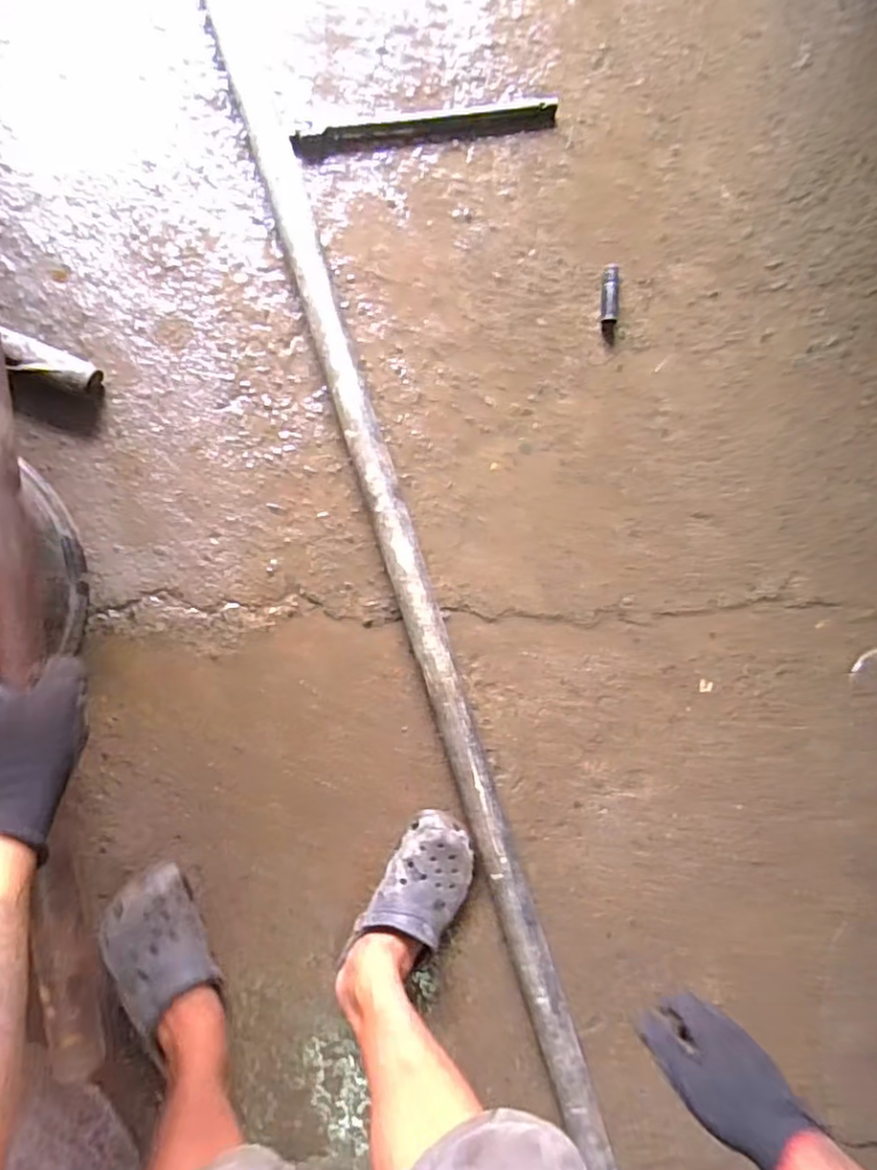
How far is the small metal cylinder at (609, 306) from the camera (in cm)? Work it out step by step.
Opposite edges: (611, 265), (608, 346)
Physical size ≈ 11.5 cm
Apparent size = sqrt((611 - 608)^2 + (346 - 265)^2) = 81 px
Focal length ≈ 660 px
Distance from the camera = focal length * physical size / apparent size = 660 * 11.5 / 81 = 93.7 cm
